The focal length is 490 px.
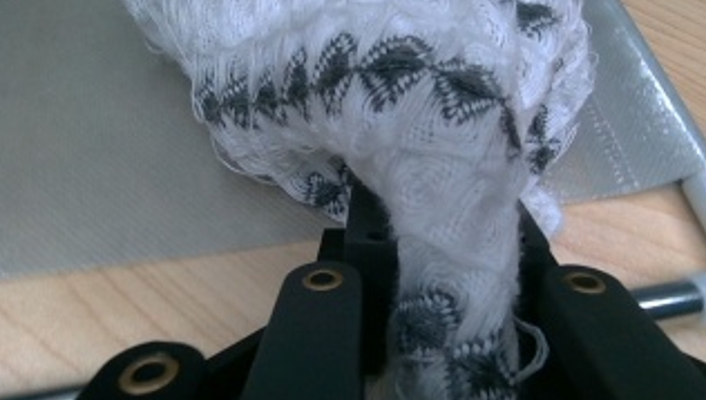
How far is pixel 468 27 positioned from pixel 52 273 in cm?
9.8

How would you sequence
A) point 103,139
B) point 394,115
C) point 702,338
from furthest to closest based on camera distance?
point 103,139, point 702,338, point 394,115

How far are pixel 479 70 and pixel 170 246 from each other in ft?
0.27

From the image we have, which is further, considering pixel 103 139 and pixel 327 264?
pixel 103 139

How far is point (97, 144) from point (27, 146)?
0.02 metres

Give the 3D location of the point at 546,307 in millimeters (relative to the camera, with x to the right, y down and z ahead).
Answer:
(29, 16, 70)

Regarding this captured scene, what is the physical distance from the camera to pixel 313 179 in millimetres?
90

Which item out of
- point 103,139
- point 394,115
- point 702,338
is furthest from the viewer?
point 103,139

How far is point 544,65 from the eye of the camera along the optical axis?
8.5 cm

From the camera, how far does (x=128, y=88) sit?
13.1 centimetres

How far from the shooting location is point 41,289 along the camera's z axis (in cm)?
10.5

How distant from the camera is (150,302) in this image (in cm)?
10.5

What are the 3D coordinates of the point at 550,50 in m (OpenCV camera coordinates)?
(0.036, -0.027, 0.085)

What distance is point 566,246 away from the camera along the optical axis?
107mm

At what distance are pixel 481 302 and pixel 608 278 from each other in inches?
1.00

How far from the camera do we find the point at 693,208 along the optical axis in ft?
0.40

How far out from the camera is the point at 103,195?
4.57 inches

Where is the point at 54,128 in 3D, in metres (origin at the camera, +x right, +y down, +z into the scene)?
(-0.073, -0.018, 0.124)

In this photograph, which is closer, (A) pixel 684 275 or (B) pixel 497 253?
(B) pixel 497 253

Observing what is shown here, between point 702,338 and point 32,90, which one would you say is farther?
point 32,90

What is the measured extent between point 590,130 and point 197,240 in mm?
108

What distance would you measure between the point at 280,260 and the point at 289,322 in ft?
0.16

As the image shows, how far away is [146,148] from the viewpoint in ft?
0.40
